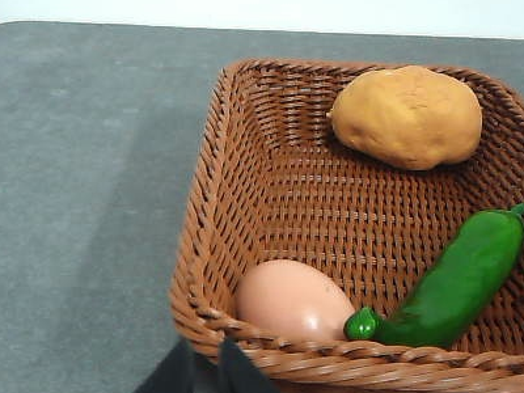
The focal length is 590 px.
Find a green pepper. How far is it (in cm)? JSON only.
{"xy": [451, 295], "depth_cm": 26.0}
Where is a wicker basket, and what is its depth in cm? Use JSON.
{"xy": [279, 190], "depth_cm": 38.3}
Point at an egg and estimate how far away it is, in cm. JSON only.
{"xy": [284, 298], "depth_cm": 24.2}
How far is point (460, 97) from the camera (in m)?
0.373
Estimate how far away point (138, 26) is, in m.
0.715
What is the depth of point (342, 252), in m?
0.330
